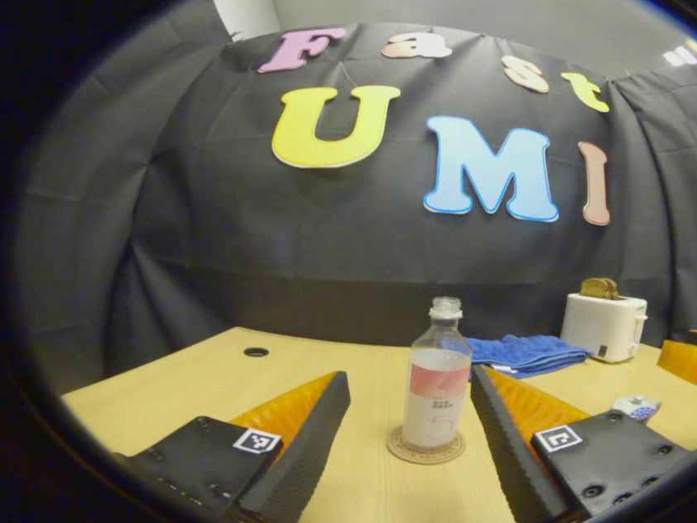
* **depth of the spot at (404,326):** 61.2 centimetres
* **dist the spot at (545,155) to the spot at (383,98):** 51.7 centimetres
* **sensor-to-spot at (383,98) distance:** 61.6 centimetres
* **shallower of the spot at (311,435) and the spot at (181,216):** the spot at (311,435)
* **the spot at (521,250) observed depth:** 56.6 centimetres
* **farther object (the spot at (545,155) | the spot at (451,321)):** the spot at (545,155)
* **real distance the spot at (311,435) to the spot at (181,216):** 82.7 centimetres
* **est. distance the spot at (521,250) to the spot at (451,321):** 49.7 centimetres
